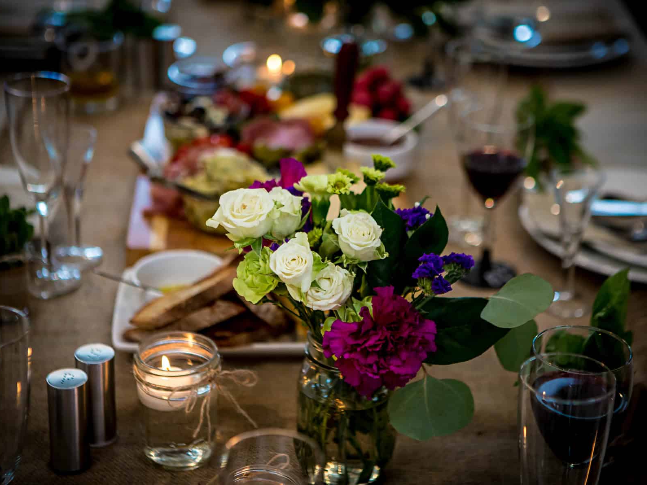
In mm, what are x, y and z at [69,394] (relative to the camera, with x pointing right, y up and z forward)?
(-230, -138, 680)

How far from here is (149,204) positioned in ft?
4.01

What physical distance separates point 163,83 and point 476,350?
4.54 feet

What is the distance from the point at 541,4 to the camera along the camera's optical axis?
2.09 metres

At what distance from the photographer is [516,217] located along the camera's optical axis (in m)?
1.33

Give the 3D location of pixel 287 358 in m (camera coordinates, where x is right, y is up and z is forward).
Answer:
(-0.04, -0.14, 0.90)

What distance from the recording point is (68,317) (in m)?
0.96

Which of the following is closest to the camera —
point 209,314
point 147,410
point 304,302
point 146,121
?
point 304,302

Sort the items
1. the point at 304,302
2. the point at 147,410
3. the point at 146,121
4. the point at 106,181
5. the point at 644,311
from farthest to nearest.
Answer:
1. the point at 146,121
2. the point at 106,181
3. the point at 644,311
4. the point at 147,410
5. the point at 304,302

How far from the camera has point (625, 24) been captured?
233 centimetres

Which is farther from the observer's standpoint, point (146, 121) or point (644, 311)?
point (146, 121)

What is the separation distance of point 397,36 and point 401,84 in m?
0.74

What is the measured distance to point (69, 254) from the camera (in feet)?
3.64

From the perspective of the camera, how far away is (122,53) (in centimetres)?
178

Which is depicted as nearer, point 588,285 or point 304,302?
point 304,302

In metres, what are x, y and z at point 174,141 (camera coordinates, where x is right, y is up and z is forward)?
(-0.28, 0.19, 1.41)

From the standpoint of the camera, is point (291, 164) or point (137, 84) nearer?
point (291, 164)

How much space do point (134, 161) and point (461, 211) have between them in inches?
23.4

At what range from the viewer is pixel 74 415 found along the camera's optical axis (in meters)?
0.68

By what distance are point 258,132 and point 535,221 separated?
534 millimetres

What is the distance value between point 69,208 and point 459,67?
941mm

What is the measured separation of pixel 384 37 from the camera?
218 cm

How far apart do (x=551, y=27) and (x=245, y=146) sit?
1015mm
